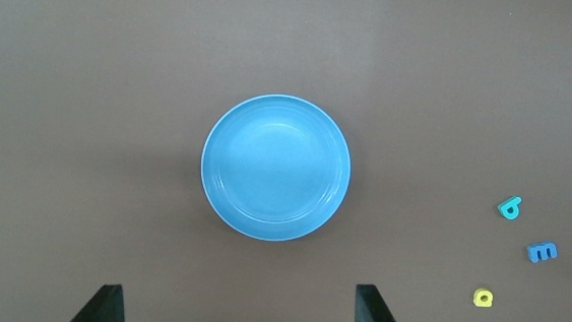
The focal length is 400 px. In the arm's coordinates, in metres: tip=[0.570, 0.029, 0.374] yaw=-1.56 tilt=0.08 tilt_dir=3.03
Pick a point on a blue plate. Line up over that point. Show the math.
Blue plate: at (276, 155)
Going straight down, the gripper lands at: (260, 145)
Gap right in the picture: about 0.022 m
Gap up in the picture: about -0.014 m
Picture right, in the arm's axes = (cos(yaw), sin(yaw)) = (cos(-1.56), sin(-1.56)) = (0.011, -1.000)
Picture up, in the arm's axes = (-sin(yaw), cos(yaw)) = (1.000, 0.011)
Move = gap right * picture right + gap up * picture up = 0.022 * (0.011, -1.000) + (-0.014) * (1.000, 0.011) = (-0.014, -0.022) m
Target = tip + move = (0.570, 0.029) + (-0.014, -0.022) = (0.556, 0.007) m
Distance to move = sqrt((-0.014)^2 + (-0.022)^2) = 0.026 m
Lined up before the move (within 0.02 m)? 0.026 >= 0.02, so no
